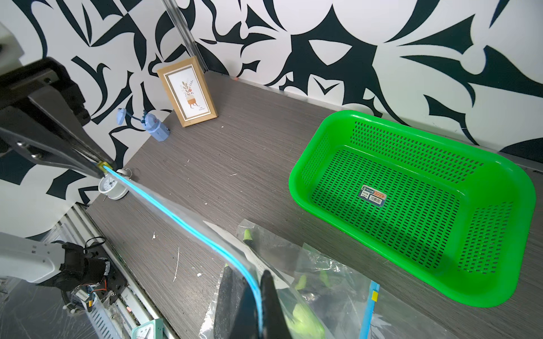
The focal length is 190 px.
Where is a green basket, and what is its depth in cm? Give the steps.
Pixel: (449, 225)
Endpoints: (386, 258), (457, 142)
Size in the image = sqrt((457 - 386)^2 + (258 - 142)^2) = 136 px
Real size: about 25.4 cm
Depth = focal length * real size / size in the image = 190 * 25.4 / 136 = 35.5 cm
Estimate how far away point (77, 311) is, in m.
0.518
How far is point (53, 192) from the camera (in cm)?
64.9
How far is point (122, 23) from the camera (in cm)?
62.6
